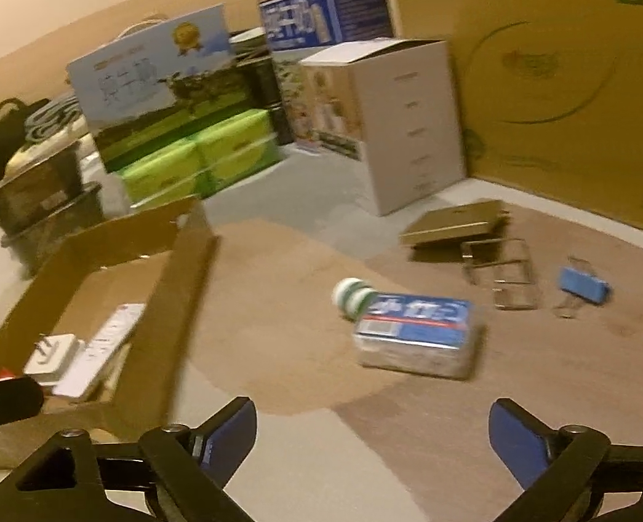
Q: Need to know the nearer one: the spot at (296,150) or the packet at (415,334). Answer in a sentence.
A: Out of the spot at (296,150) and the packet at (415,334), closest to the camera is the packet at (415,334).
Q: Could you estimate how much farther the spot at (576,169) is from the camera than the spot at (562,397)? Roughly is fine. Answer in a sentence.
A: The spot at (576,169) is farther from the camera than the spot at (562,397) by 156 mm.
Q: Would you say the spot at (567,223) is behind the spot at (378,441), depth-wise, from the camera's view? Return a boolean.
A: True
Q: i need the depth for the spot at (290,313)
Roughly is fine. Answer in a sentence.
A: Looking through the camera, the spot at (290,313) is about 419 mm away.
